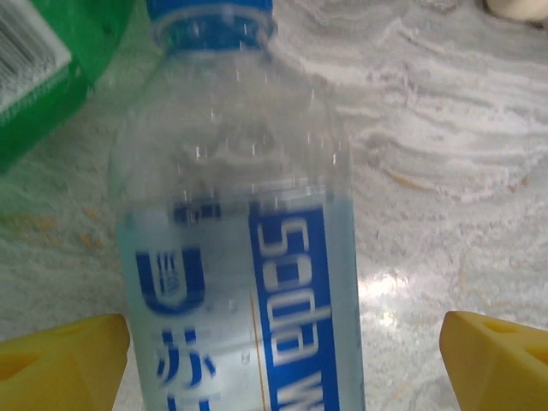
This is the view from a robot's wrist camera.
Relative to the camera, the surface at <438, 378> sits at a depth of 154 mm.
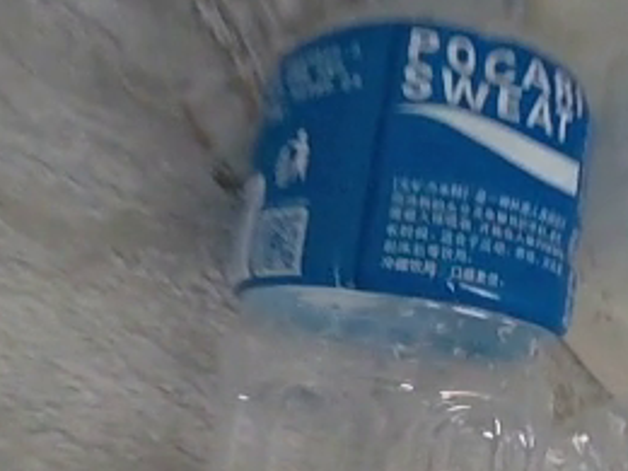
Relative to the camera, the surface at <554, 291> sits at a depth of 163 mm.
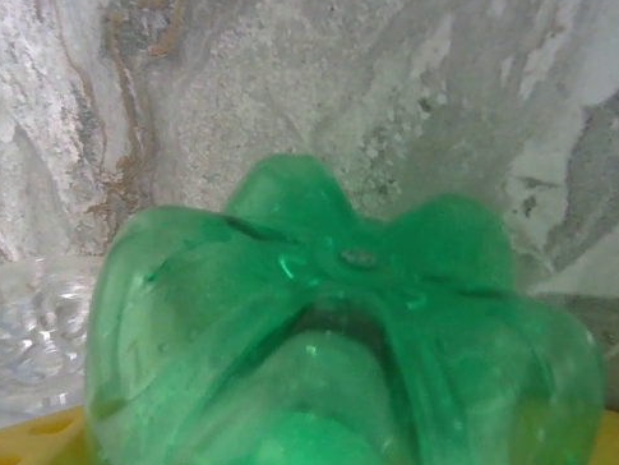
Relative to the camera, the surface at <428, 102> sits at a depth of 80 mm.
